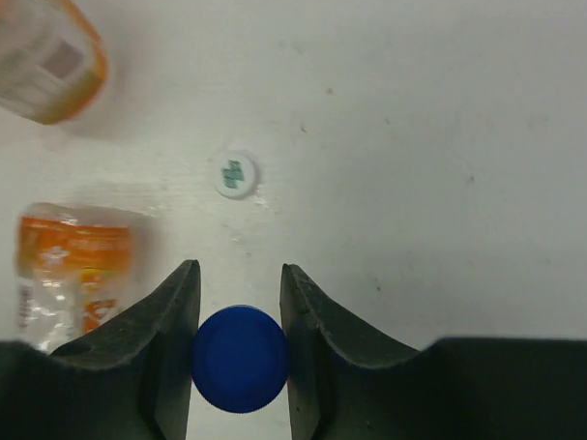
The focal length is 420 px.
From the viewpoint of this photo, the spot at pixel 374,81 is 11in away.
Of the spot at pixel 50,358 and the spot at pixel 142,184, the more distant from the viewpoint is the spot at pixel 142,184.
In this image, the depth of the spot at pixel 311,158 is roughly 11in.
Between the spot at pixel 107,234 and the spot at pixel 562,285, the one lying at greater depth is the spot at pixel 562,285.
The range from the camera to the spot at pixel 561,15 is 11in.
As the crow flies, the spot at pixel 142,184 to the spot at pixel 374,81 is 7in.
